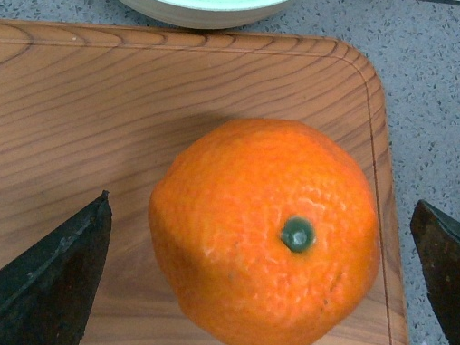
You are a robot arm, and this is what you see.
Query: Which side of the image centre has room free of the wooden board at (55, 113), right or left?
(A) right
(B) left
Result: A
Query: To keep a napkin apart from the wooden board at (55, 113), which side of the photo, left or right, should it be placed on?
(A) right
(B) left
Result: A
